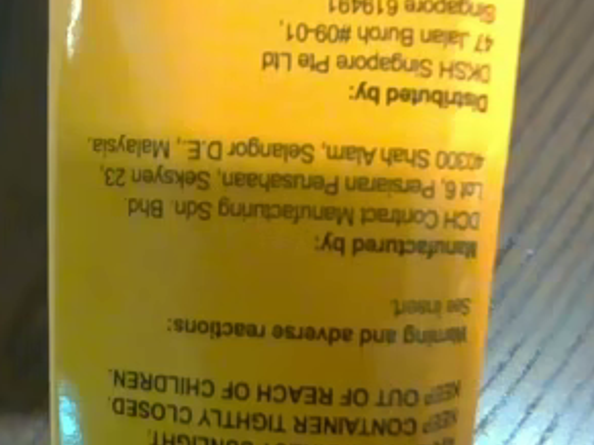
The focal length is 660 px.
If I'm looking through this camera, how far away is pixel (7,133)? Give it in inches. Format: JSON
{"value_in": 4}
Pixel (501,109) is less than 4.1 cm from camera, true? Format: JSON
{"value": false}
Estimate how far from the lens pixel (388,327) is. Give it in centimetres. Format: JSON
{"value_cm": 6}
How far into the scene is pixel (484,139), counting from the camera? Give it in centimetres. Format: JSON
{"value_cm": 6}
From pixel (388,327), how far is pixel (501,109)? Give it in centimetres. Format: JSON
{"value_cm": 2}
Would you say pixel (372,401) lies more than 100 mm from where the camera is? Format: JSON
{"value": false}
